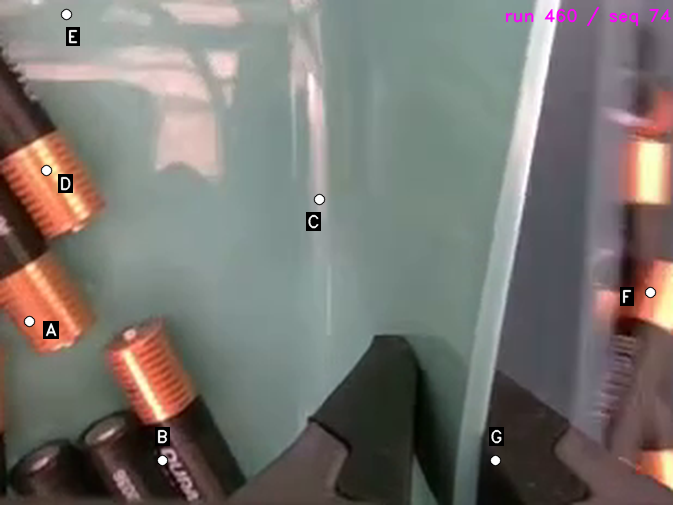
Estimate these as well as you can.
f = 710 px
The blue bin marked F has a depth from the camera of 17.8 centimetres.
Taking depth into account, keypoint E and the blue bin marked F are 14.8 centimetres apart.
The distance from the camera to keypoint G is 6.7 centimetres.
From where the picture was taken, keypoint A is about 12.1 centimetres away.
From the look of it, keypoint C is 14.5 centimetres from the camera.
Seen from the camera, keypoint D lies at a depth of 12.0 centimetres.
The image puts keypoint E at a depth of 12.8 centimetres.
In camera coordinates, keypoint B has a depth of 13.2 centimetres.
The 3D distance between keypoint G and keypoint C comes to 8.6 centimetres.
